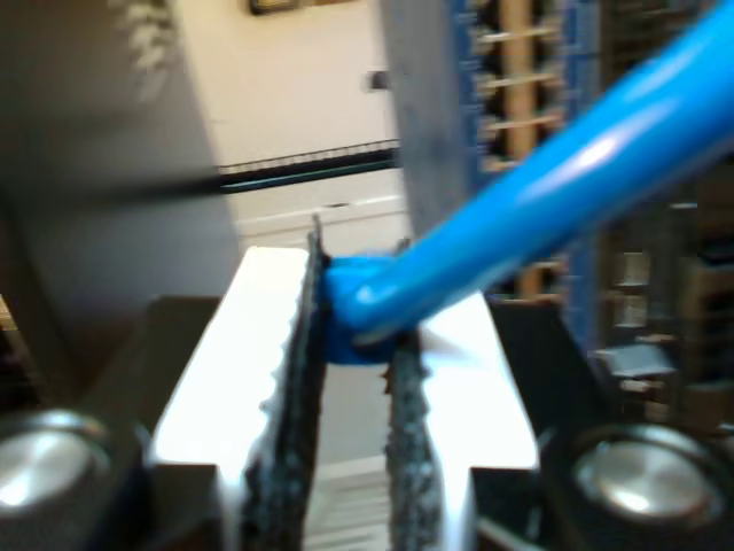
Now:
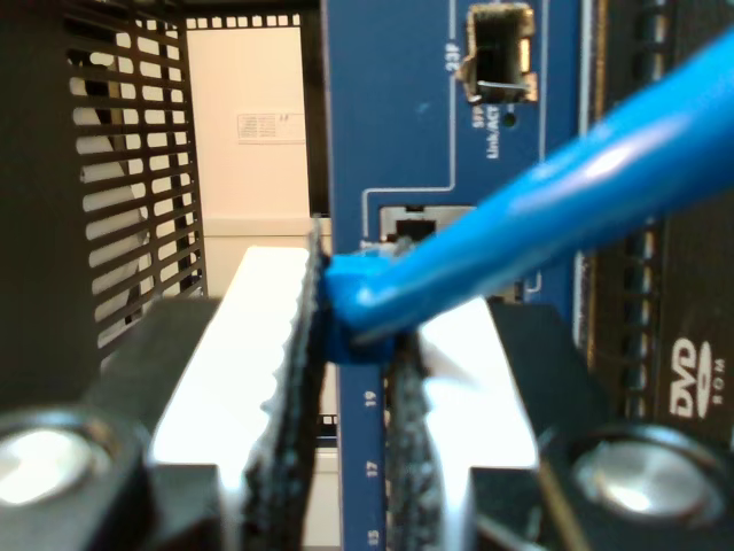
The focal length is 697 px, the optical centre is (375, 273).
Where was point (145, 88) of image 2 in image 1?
out of view
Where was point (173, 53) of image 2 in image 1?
out of view
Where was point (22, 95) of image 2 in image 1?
out of view
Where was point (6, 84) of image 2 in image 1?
out of view
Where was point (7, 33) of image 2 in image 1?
out of view
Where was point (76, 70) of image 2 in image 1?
out of view
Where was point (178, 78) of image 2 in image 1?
out of view
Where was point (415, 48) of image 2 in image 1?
out of view
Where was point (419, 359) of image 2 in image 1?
on the gripper
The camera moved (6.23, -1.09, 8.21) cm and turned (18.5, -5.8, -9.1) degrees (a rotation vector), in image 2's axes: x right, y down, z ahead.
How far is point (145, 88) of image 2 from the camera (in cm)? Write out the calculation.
Match in image 1: out of view, so can't triangulate
Depth by eye ≈ 44.8 cm
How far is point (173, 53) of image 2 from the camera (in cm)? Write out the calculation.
Match in image 1: out of view, so can't triangulate
Depth by eye ≈ 52.0 cm
